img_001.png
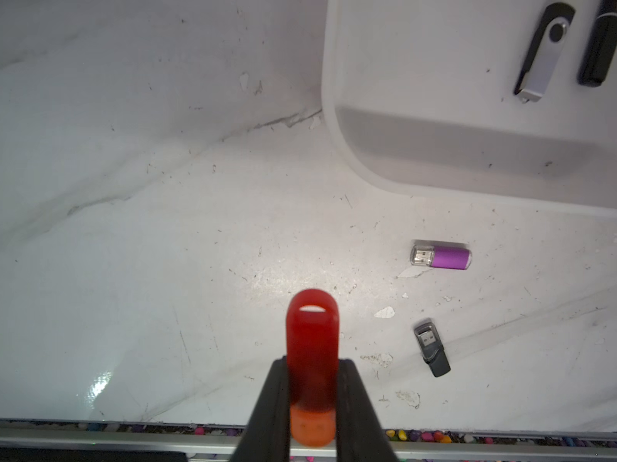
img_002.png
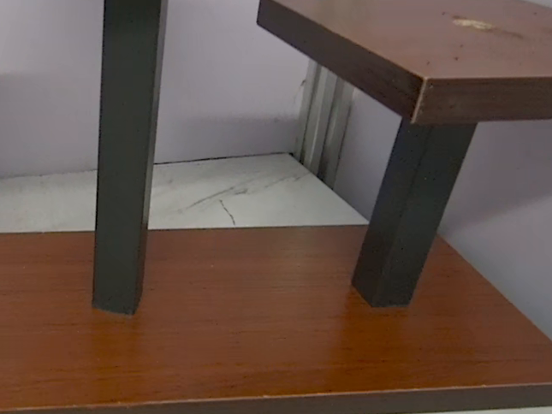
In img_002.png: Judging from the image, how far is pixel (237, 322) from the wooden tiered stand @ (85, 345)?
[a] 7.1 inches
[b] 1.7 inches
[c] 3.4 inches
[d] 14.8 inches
c
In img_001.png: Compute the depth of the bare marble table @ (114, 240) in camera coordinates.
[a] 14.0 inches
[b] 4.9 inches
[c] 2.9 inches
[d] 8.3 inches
d
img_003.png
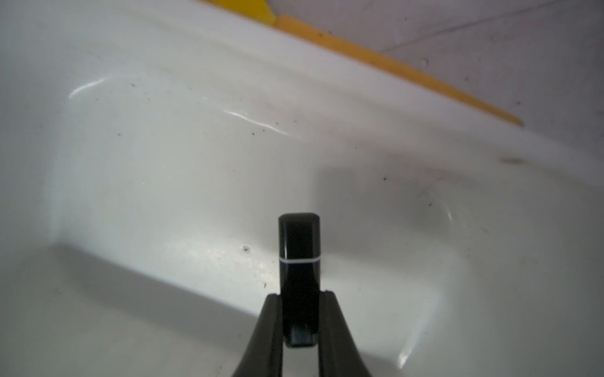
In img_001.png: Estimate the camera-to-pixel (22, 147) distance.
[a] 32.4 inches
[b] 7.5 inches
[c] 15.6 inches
b
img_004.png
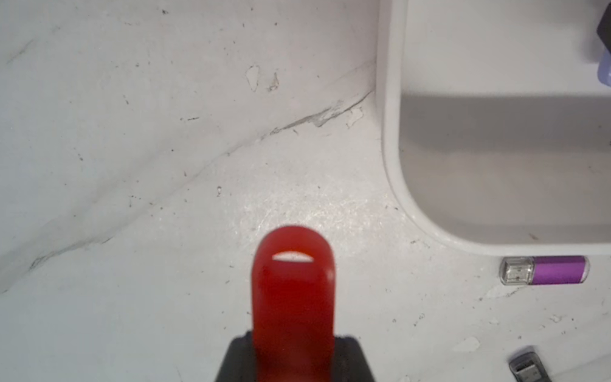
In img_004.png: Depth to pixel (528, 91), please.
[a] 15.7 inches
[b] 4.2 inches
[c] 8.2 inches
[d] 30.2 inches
c
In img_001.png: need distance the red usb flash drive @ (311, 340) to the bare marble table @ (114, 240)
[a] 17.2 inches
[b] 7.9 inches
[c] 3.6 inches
b
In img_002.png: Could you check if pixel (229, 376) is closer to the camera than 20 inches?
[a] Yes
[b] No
a
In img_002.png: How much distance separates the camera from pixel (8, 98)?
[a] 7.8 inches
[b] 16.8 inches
b
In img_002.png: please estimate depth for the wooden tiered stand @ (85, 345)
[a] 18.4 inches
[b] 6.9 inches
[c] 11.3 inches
c
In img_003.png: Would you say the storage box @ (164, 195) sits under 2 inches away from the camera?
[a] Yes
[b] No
b
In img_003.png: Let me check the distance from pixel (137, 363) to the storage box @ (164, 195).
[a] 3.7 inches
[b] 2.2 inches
a
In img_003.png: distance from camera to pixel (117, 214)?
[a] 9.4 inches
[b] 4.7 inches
b
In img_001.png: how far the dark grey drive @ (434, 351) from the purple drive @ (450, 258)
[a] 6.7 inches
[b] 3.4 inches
b
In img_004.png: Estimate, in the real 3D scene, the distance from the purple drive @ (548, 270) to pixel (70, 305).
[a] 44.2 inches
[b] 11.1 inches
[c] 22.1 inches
b
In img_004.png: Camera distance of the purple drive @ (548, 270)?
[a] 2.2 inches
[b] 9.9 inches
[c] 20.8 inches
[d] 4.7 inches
b
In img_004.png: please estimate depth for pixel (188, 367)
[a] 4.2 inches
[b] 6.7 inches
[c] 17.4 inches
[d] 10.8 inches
d
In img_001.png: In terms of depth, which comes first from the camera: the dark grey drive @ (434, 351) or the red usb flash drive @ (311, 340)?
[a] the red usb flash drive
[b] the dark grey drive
a
